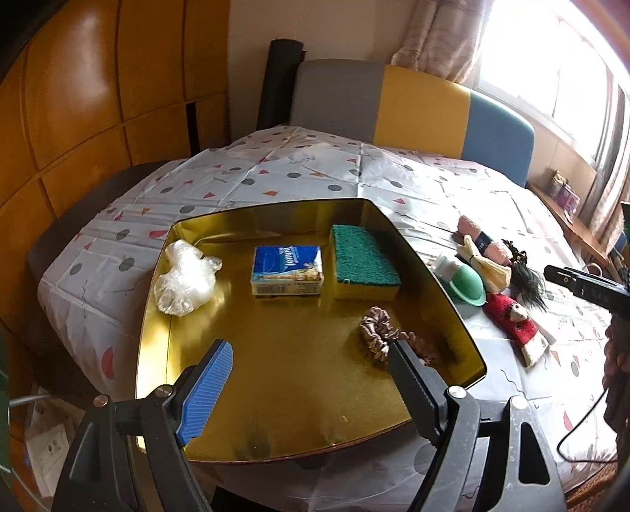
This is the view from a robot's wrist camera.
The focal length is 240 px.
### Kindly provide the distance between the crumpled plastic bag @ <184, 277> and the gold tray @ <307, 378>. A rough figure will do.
155 millimeters.

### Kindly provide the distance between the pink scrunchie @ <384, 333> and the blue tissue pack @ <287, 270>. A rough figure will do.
115 millimeters.

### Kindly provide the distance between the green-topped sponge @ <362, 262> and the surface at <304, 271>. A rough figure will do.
65 millimeters.

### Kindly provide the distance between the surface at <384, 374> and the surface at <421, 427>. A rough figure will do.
142 millimeters.

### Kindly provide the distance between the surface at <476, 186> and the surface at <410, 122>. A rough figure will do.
400 millimeters.

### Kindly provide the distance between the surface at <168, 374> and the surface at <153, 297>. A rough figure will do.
76 millimeters.

